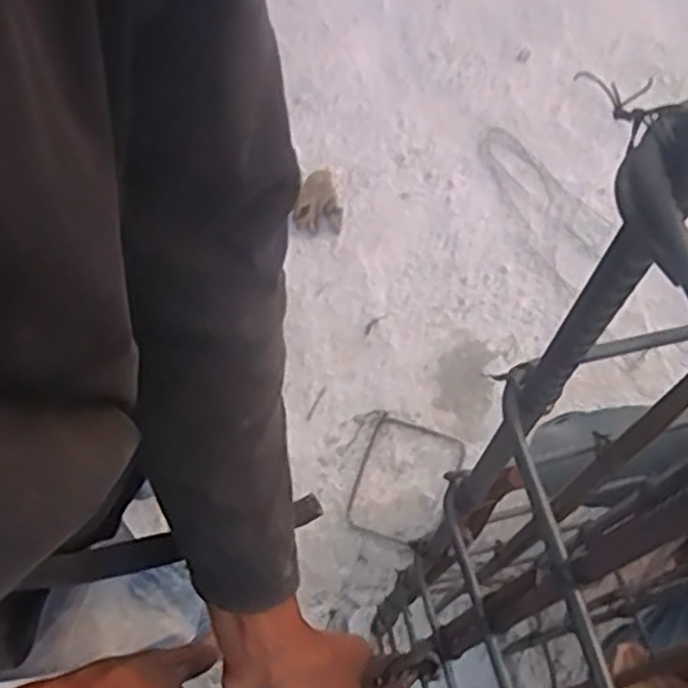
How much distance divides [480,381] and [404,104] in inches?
27.67

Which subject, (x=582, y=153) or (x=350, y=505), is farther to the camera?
(x=582, y=153)

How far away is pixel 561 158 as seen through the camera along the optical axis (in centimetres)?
162.8

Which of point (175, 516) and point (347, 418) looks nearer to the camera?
point (175, 516)

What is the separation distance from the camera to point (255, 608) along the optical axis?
0.469 meters

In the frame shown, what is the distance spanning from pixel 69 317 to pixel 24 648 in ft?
0.844

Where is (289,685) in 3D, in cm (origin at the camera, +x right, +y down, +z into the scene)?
(-3.4, 21.3, 48.3)

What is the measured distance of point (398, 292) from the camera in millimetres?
1515

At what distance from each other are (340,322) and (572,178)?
2.002 ft

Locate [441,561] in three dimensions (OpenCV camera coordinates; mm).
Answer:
(74, 165, 582)

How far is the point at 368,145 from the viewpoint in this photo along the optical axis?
162.3 cm

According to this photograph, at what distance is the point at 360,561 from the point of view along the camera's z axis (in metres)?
1.276

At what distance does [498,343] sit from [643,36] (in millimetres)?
911

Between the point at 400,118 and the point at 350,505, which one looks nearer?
the point at 350,505

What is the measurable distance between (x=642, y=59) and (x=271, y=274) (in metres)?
1.716

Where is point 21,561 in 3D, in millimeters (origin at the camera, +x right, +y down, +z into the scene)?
(-126, 85, 304)

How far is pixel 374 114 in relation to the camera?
5.490 ft

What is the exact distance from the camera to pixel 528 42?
175.4 centimetres

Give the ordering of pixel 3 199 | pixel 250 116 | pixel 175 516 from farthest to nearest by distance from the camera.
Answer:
pixel 175 516
pixel 250 116
pixel 3 199

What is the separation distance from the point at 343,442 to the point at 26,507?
1.100 metres

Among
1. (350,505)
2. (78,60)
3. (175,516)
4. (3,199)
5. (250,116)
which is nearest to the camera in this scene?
(3,199)

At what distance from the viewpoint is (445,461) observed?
1.369 meters

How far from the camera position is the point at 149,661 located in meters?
0.518
